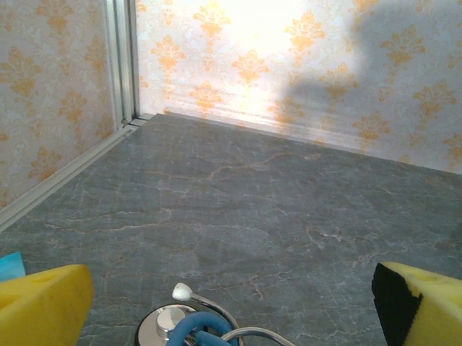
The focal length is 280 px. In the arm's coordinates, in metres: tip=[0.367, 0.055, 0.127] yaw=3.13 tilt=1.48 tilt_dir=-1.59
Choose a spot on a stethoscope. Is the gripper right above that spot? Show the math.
Stethoscope: pixel (189, 324)
Going straight down, the gripper lands: below the picture
Offset right in the picture ≈ -0.013 m
Offset up in the picture ≈ 0.037 m
Picture right, in the arm's axes = (cos(yaw), sin(yaw)) = (cos(3.13), sin(3.13)) = (-1.000, 0.012)
Picture up, in the arm's axes = (-sin(yaw), cos(yaw)) = (-0.012, -1.000)
Move = offset right × picture right + offset up × picture up = -0.013 × (-1.000, 0.012) + 0.037 × (-0.012, -1.000) = (0.013, -0.037) m
Target = tip + move = (0.367, 0.055) + (0.013, -0.037) = (0.380, 0.018) m
Length of the move = √(0.013² + (-0.037)²) = 0.039 m
Lined up (within 0.02 m)? 0.039 ≥ 0.02, so no
